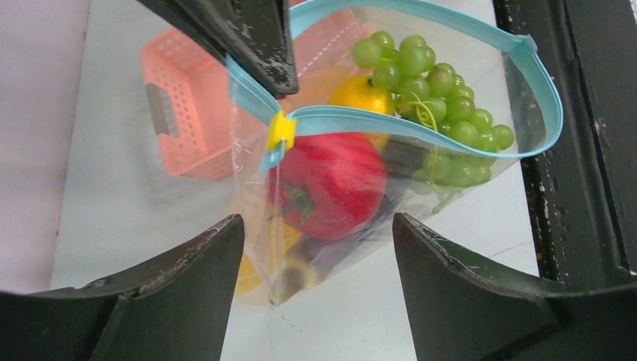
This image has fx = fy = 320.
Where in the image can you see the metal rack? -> No metal rack in this image
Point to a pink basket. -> (184, 113)
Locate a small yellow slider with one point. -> (280, 131)
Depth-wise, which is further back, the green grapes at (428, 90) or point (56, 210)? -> Point (56, 210)
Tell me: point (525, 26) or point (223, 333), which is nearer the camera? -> Point (223, 333)
